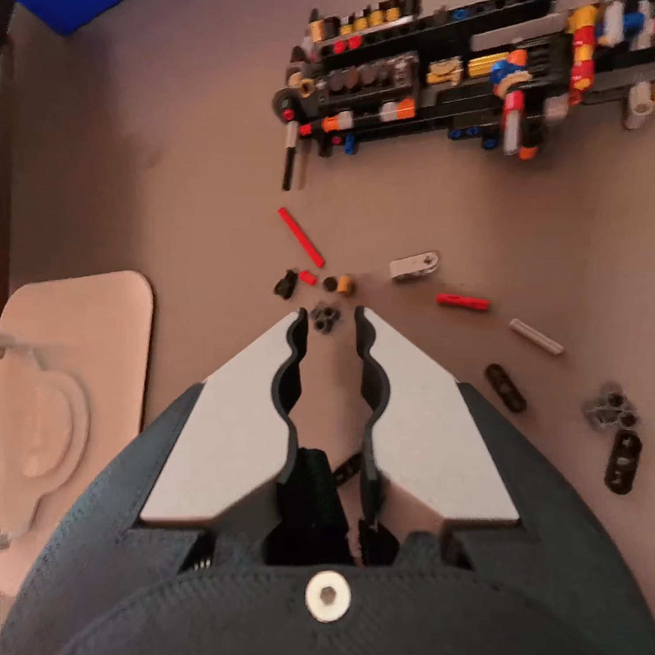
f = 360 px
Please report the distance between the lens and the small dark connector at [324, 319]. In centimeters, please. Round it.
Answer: about 19 centimeters
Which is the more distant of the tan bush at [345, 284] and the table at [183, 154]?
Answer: the table
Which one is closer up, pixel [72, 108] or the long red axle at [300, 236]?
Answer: the long red axle at [300, 236]
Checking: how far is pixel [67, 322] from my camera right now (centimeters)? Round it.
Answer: about 27 centimeters
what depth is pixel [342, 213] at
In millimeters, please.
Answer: about 206 millimeters
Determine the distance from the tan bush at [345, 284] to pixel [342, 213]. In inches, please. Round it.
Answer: about 2 inches
